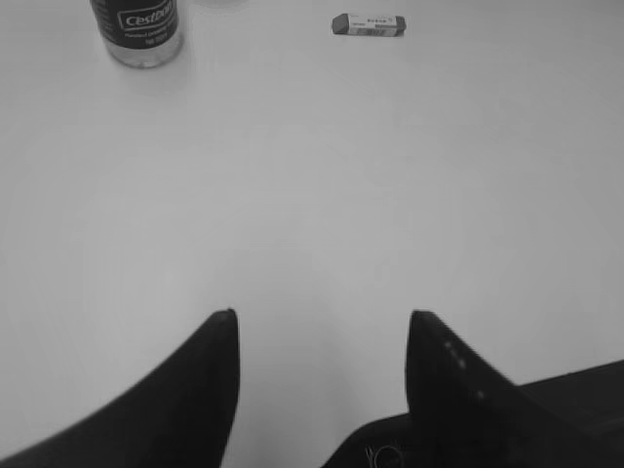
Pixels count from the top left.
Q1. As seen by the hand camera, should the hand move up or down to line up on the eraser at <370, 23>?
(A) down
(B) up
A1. B

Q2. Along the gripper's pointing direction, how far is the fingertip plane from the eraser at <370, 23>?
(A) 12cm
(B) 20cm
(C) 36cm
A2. C

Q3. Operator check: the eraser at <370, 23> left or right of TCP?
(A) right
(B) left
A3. A

